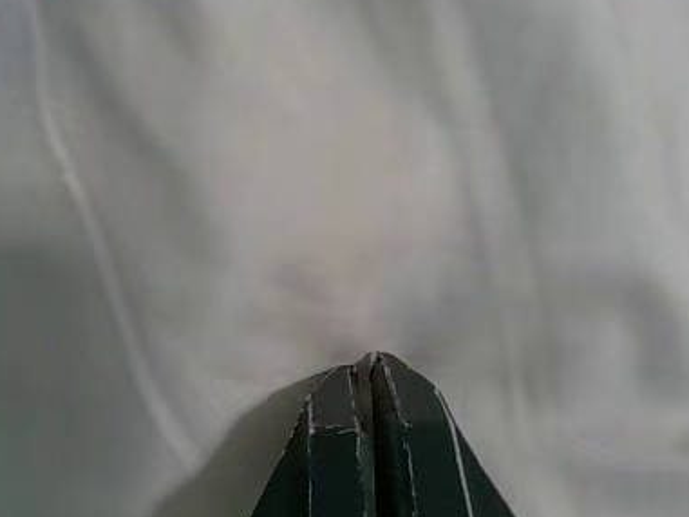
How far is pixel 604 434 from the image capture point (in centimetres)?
10.5

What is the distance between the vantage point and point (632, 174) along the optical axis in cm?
10.2

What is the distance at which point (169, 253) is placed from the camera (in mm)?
108

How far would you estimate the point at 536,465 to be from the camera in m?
0.106

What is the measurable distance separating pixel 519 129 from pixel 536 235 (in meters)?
0.015

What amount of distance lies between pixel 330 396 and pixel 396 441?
12 mm

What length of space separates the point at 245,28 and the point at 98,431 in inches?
2.49

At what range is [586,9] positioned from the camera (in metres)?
0.106

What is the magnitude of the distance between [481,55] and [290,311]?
0.149 feet

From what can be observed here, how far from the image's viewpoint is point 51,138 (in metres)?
0.109

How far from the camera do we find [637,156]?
10.3 cm

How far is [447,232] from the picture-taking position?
106 mm

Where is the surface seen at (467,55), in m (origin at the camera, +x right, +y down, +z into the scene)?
(0.017, -0.028, 0.106)

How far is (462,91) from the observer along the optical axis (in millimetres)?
106

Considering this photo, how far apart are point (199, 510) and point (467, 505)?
4.3cm

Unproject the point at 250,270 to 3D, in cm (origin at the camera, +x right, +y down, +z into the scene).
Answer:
(-1.4, 0.2, 10.7)

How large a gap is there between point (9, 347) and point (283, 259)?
0.145ft

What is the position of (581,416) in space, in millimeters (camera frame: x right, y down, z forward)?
(33, 22, 105)
